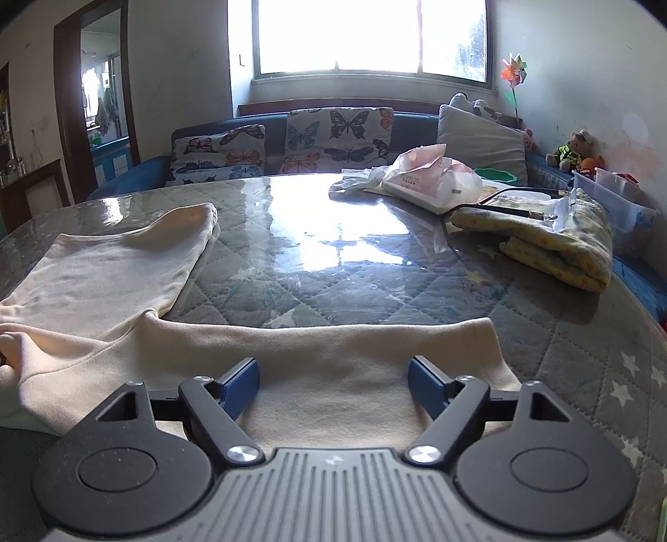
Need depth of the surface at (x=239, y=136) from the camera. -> The surface at (x=239, y=136) has a depth from the camera of 1.62 metres.
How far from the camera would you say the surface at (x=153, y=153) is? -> The camera sees the surface at (x=153, y=153) at a depth of 1.82 metres.
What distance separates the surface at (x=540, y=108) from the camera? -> The scene depth at the surface at (x=540, y=108) is 1.52 metres.
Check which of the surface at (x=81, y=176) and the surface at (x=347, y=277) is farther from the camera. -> Comparing the surface at (x=81, y=176) with the surface at (x=347, y=277), the object at greater depth is the surface at (x=81, y=176).
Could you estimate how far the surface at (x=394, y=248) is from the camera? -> The range from the camera to the surface at (x=394, y=248) is 0.29 metres.
